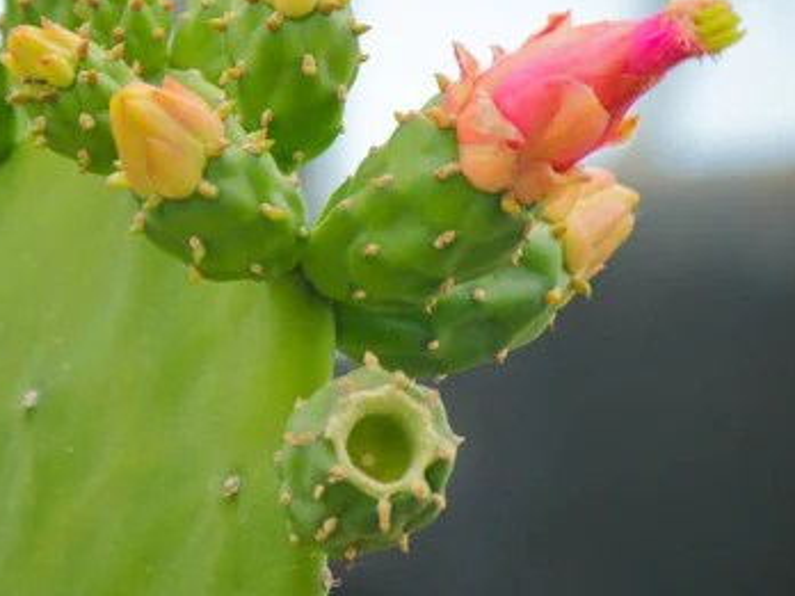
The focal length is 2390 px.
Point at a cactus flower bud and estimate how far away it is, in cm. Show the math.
Location: (572, 90)
Opposite edges: (462, 151), (729, 5)
Apparent size = √((729 - 462)² + (151 - 5)²) = 304 px
True size ≈ 4.7 cm
Distance = focal length × true size / apparent size = 2390 × 4.7 / 304 = 37.0 cm
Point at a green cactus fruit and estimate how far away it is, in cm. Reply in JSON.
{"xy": [293, 37], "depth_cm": 41.0}
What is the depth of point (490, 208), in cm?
37.5
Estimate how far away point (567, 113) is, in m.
0.365
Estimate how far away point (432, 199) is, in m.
0.379
